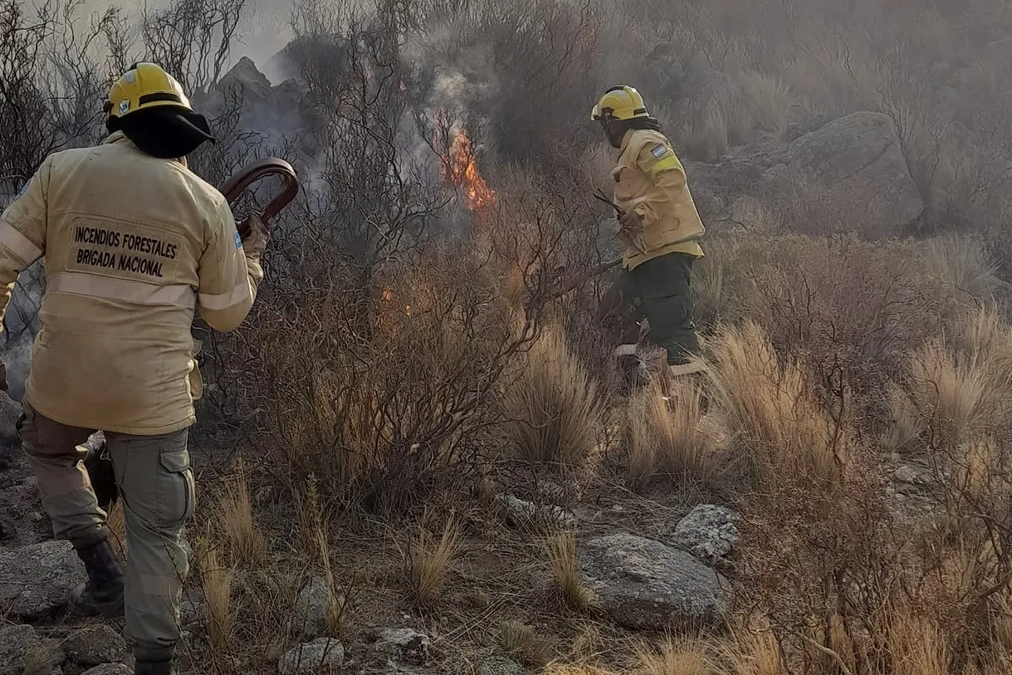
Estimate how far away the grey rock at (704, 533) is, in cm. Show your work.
Edge pixels: (681, 518), (735, 547)
Physical span ≈ 28.3 cm
Span in pixels = √((735 − 681)² + (547 − 518)²) = 61 px
Focal length ≈ 960 px
Distance from the camera = focal length × physical span ÷ span in pixels = 960 × 28.3 ÷ 61 = 445.4 cm
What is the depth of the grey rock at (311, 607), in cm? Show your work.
Edge pixels: (315, 575), (310, 638)
Physical span ≈ 23.4 cm
Span in pixels = √((315 − 310)² + (638 − 575)²) = 63 px
Distance from the camera = focal length × physical span ÷ span in pixels = 960 × 23.4 ÷ 63 = 356.6 cm
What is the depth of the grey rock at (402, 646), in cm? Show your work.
Edge pixels: (374, 643), (431, 647)
Physical span ≈ 20.5 cm
Span in pixels = √((431 − 374)² + (647 − 643)²) = 57 px
Distance from the camera = focal length × physical span ÷ span in pixels = 960 × 20.5 ÷ 57 = 345.3 cm
